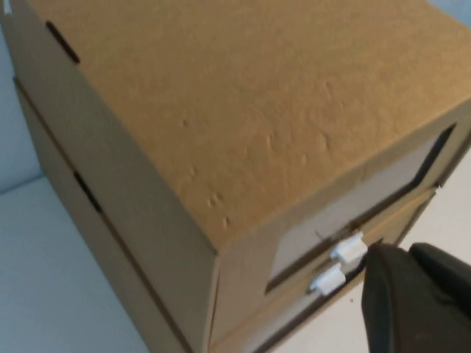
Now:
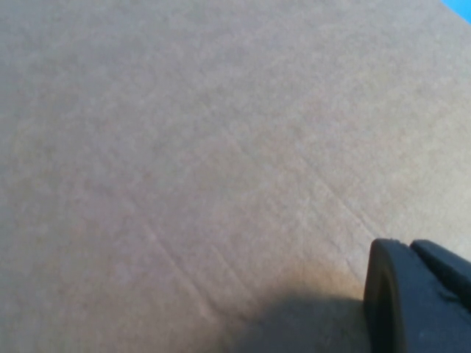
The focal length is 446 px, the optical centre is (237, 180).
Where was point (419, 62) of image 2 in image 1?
out of view
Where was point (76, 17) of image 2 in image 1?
out of view
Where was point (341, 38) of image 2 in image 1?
out of view
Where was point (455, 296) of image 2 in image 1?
on the gripper
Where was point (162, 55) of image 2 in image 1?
out of view
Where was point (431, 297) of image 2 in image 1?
on the gripper
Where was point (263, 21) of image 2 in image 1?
out of view
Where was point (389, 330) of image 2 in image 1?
on the gripper
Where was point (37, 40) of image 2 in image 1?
out of view
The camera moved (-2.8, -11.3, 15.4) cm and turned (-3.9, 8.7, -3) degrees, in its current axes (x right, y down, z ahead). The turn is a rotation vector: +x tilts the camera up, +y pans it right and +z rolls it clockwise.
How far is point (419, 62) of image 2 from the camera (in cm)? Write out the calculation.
In image 1: out of view, so can't triangulate
Estimated depth ≈ 21.2 cm
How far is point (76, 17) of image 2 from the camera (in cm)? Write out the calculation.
In image 1: out of view, so can't triangulate
Estimated depth ≈ 16.5 cm
